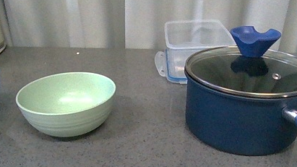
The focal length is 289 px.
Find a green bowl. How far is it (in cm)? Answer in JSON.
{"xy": [66, 103], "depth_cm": 45.3}
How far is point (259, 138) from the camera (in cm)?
34.6
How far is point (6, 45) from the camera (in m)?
0.761
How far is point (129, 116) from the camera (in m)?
0.449
